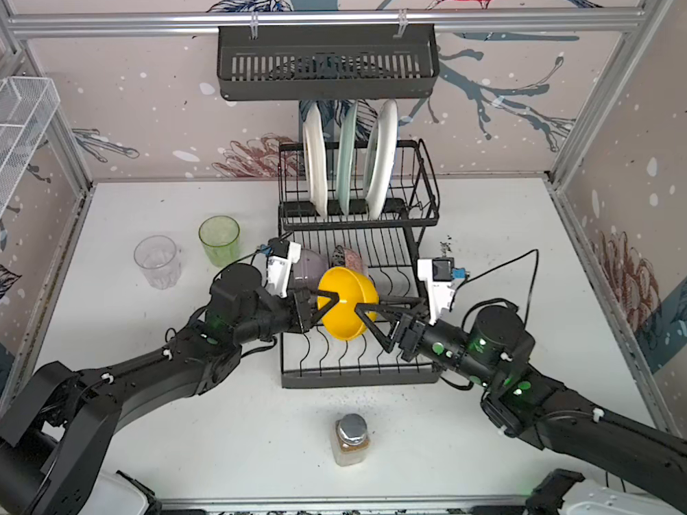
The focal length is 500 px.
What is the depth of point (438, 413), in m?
0.869
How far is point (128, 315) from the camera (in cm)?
99.9
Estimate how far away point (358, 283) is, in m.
0.732
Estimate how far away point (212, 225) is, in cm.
104.4
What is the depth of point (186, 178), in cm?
127.0
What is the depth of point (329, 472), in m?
0.816
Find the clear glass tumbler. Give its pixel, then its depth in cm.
(157, 256), 104.9 cm
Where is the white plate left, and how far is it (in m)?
(312, 132), 0.787 m
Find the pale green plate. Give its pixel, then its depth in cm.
(347, 144), 77.7 cm
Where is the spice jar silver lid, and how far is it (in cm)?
(352, 443), 73.4 cm
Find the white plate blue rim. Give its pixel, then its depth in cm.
(381, 164), 77.0 cm
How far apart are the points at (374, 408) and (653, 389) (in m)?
0.543
